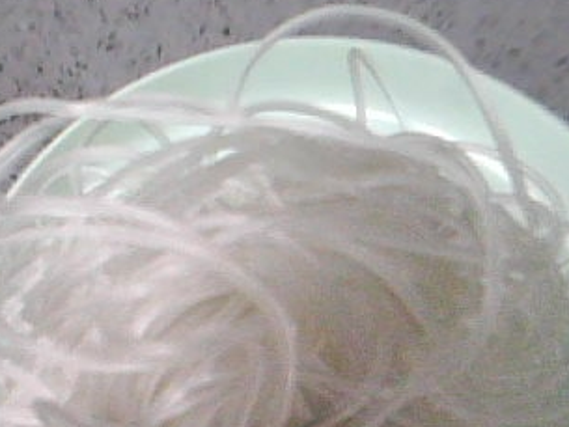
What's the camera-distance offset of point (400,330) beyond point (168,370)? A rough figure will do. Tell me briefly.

About 0.06 m further away.

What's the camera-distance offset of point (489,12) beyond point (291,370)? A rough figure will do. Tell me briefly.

About 0.15 m further away.

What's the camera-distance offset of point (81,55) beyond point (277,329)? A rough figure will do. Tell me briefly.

About 0.15 m further away.

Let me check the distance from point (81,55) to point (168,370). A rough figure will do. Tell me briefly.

Close to 0.17 m.

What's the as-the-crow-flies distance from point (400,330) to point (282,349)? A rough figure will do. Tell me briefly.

About 0.07 m, straight-line.

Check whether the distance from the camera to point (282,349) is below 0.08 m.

No

